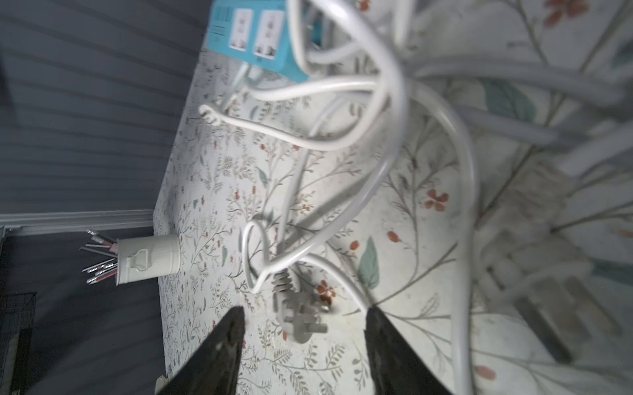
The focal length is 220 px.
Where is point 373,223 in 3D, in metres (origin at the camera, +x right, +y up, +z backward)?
(0.045, -0.019, -0.152)

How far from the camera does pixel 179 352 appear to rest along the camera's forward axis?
0.522 meters

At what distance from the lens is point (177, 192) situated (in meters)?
0.556

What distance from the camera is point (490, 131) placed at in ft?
0.348

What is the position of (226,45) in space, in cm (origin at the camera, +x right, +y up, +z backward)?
(-8.7, 15.0, -24.1)

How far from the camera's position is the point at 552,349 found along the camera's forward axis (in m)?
0.088

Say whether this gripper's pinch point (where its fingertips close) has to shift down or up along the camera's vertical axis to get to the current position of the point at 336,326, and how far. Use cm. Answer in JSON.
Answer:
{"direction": "down", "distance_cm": 4.7}

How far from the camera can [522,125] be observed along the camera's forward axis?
0.314 ft

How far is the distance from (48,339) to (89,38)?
0.713m

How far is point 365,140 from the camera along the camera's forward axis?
0.157 meters

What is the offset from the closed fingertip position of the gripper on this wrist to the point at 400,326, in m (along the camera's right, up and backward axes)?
(0.057, -0.026, -0.042)

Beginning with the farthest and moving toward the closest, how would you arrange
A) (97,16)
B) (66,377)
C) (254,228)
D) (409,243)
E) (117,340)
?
(117,340) → (66,377) → (97,16) → (254,228) → (409,243)

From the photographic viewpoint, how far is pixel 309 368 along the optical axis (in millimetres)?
197

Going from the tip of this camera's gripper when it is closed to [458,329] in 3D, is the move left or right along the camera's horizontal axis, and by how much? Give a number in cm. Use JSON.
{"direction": "right", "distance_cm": 7.6}

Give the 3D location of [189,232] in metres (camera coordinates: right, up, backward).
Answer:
(-0.251, -0.077, -0.474)

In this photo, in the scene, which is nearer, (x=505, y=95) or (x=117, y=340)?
(x=505, y=95)

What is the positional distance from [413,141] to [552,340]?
3.95 inches

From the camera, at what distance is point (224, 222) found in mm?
338

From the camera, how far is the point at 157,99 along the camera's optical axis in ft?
1.703

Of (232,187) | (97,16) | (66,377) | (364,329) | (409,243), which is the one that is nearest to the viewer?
(409,243)

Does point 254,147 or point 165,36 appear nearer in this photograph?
point 254,147

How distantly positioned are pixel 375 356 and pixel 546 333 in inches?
2.69

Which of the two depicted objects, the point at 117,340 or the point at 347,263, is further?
the point at 117,340

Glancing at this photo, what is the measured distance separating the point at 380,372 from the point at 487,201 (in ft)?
0.285

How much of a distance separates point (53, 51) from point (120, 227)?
1.956ft

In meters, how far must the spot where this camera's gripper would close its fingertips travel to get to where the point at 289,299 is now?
0.081

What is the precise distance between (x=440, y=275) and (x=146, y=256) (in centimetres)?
55.3
